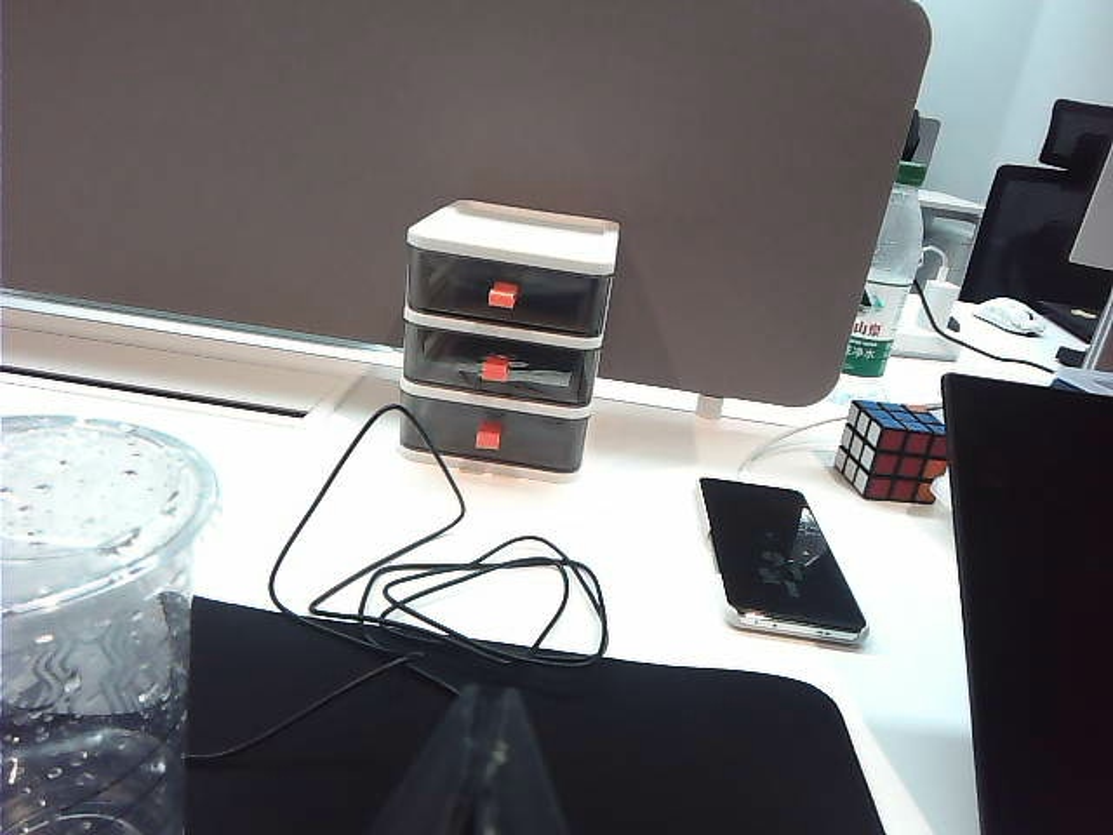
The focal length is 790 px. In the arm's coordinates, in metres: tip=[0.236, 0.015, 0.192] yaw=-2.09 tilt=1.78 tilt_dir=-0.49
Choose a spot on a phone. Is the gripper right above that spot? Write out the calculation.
Phone: at (783, 561)
Where the gripper would land: below the image
Gap right in the image ~ 0.152 m
Gap up in the image ~ 0.337 m
Image right, in the arm's axes = (cos(yaw), sin(yaw)) = (cos(-2.09), sin(-2.09)) = (-0.496, -0.868)
Image up, in the arm's axes = (-sin(yaw), cos(yaw)) = (0.868, -0.496)
Move = gap right * image right + gap up * image up = 0.152 * (-0.496, -0.868) + 0.337 * (0.868, -0.496) = (0.217, -0.299) m
Goal = tip + move = (0.236, 0.015) + (0.217, -0.299) = (0.453, -0.284) m
Length of the move = sqrt(0.217**2 + (-0.299)**2) = 0.369 m
Lined up (within 0.02 m)? 0.369 >= 0.02, so no
